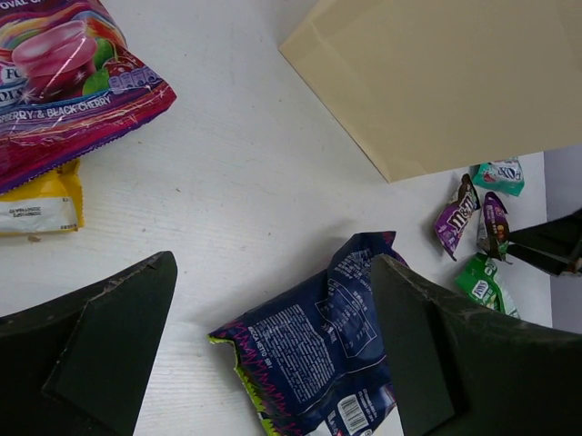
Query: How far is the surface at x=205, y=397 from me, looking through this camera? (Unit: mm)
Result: approximately 291 mm
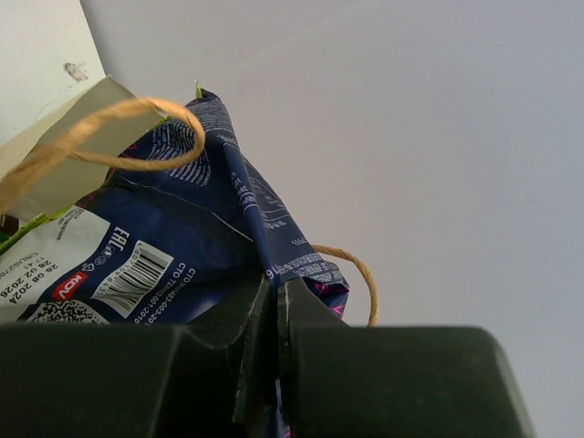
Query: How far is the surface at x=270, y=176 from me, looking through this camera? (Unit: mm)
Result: approximately 477 mm
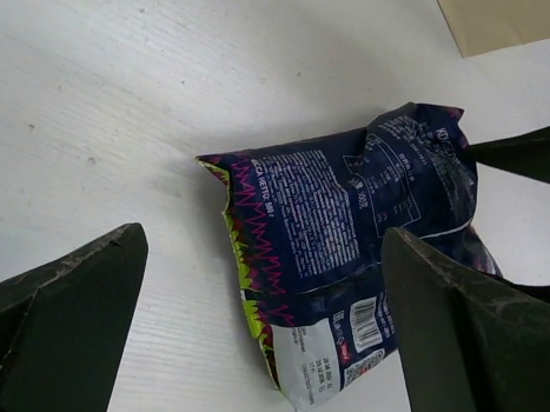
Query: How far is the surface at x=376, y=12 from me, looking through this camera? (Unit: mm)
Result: approximately 364 mm
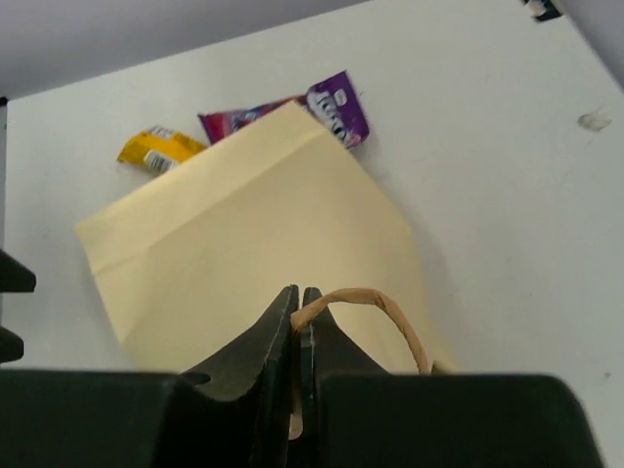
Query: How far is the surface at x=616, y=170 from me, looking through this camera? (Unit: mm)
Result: approximately 445 mm
